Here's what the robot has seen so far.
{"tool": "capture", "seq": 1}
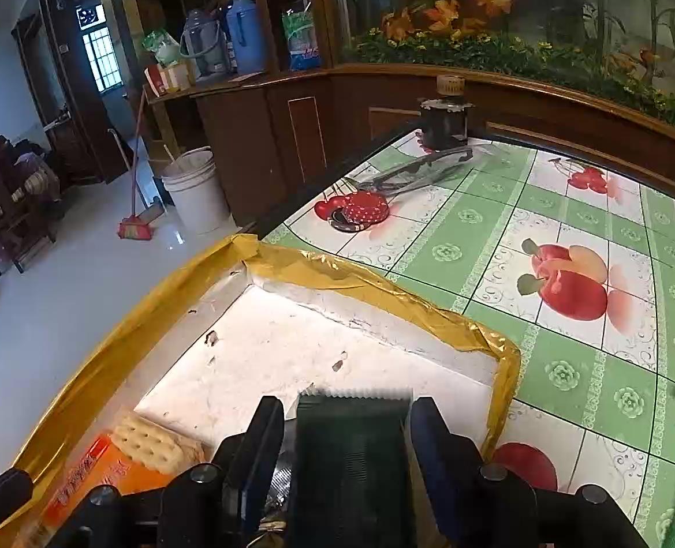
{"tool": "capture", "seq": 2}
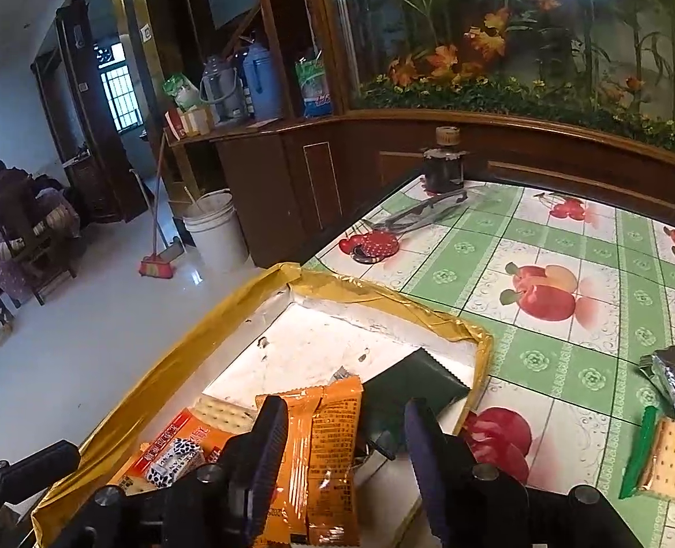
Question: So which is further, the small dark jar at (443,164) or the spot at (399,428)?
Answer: The small dark jar at (443,164)

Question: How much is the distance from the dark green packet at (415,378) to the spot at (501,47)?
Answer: 43.5 inches

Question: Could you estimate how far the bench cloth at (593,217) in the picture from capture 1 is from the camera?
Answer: 10.9 inches

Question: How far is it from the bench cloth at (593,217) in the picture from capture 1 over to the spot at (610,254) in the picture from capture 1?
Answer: 2.3 inches

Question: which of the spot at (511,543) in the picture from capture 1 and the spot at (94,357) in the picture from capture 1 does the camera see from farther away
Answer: The spot at (94,357) in the picture from capture 1

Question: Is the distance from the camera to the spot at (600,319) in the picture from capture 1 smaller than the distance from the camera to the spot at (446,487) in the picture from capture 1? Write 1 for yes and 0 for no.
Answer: 0

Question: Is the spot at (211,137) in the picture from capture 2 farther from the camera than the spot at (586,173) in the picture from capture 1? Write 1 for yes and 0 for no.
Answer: 1

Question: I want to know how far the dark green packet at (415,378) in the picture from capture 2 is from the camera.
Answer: 8.3 inches

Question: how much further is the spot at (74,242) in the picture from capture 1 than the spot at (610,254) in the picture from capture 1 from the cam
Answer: 73.1 inches

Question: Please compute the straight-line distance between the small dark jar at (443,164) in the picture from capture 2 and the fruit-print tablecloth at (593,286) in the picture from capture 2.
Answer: 10.4 inches

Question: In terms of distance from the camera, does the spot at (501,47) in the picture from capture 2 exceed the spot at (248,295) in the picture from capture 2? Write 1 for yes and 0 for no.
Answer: 1

